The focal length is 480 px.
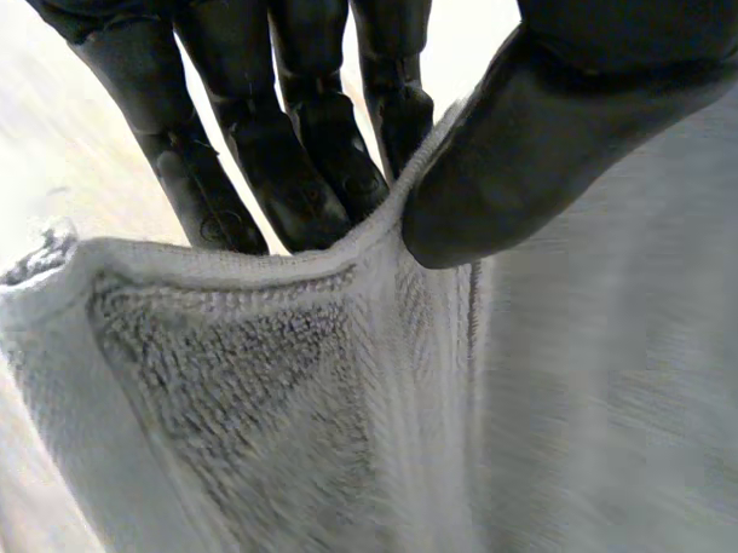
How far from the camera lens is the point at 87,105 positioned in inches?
22.52

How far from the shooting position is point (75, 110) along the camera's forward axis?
56.9 cm

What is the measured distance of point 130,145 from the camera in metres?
0.566

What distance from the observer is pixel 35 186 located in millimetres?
548

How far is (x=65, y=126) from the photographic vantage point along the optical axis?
0.565 m

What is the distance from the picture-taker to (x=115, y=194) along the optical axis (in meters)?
0.558

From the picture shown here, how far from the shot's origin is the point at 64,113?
22.34 inches

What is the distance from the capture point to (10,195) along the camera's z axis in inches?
21.38

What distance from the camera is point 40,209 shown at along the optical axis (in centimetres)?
54.3
